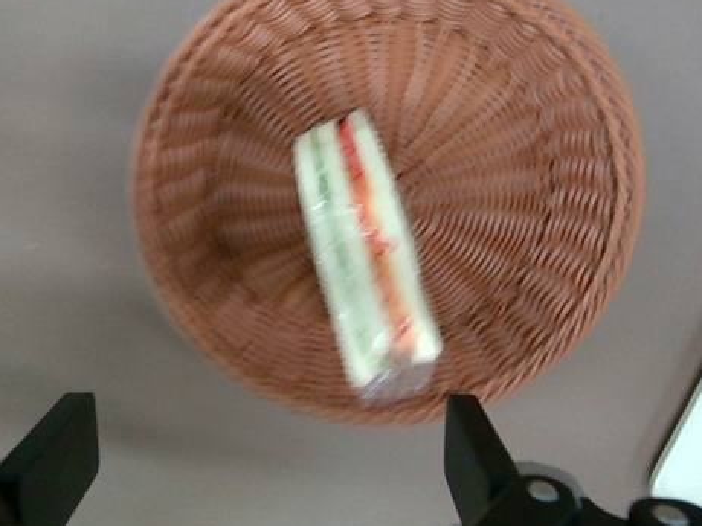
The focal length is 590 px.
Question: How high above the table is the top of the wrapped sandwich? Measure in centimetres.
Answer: ~13.0 centimeters.

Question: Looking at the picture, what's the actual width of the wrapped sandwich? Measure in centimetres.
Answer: ~5.3 centimeters.

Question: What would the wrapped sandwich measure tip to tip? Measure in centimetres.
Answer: ~16.0 centimeters.

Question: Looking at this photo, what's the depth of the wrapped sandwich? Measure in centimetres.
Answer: ~29.2 centimeters.

